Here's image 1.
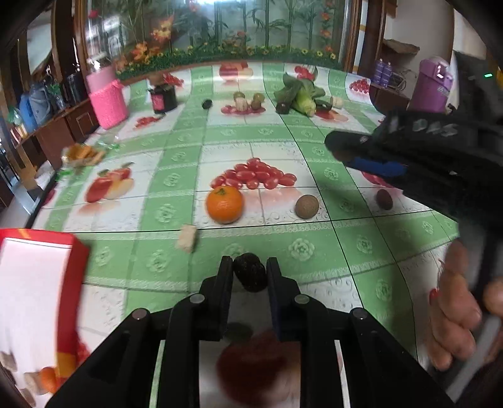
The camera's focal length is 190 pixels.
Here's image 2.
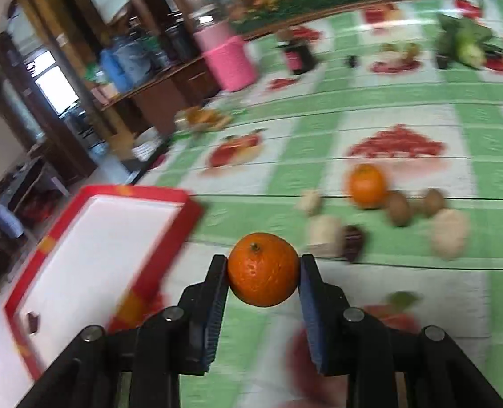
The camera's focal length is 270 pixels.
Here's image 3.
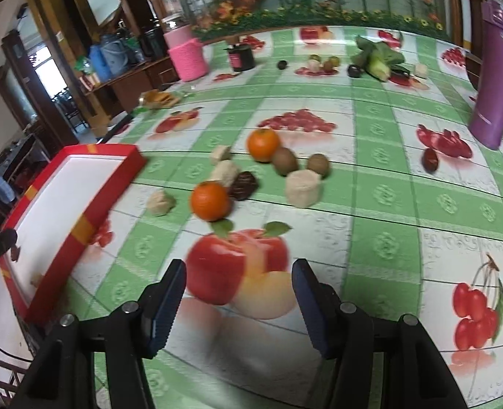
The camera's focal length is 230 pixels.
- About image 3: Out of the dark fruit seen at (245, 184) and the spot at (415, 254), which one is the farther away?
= dark fruit seen at (245, 184)
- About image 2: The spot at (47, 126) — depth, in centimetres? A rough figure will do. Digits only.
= 277
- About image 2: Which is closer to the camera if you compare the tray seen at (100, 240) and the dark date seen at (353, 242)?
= dark date
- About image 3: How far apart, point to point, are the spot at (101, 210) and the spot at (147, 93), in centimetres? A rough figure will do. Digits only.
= 30
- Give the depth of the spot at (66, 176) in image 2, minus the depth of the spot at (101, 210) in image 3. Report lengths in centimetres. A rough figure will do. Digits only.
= 321
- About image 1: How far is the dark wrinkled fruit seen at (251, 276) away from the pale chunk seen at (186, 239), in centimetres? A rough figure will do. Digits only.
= 7
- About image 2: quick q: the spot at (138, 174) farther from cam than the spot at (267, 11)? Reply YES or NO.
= NO
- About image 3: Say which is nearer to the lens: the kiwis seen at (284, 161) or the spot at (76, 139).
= kiwis seen at (284, 161)
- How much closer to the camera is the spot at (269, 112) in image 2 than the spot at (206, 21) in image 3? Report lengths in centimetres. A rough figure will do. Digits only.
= 66
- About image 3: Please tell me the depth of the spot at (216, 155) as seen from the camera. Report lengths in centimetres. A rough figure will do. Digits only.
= 23
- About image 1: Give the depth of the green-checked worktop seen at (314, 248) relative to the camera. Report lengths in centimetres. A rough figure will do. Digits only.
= 16
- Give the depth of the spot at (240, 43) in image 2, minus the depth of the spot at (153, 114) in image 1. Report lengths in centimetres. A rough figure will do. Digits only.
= 11
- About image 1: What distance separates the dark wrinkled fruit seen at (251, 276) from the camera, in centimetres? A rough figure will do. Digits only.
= 12
